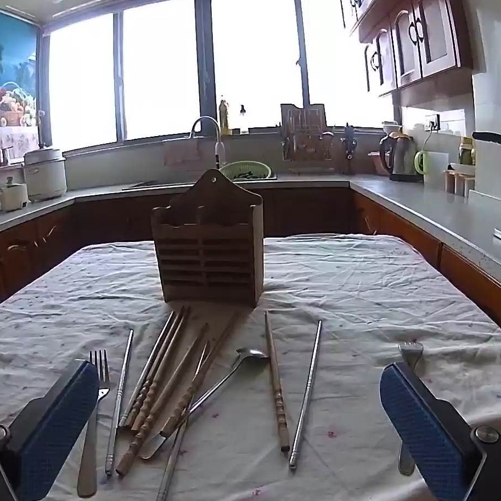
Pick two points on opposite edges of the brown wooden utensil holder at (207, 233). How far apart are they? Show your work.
Actual span ≈ 19.2 cm
Edges: (207, 170), (207, 300)
Span in pixels = 300 - 170 = 130 px
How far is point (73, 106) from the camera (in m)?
2.211
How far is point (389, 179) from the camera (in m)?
1.552
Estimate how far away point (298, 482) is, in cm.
19.7
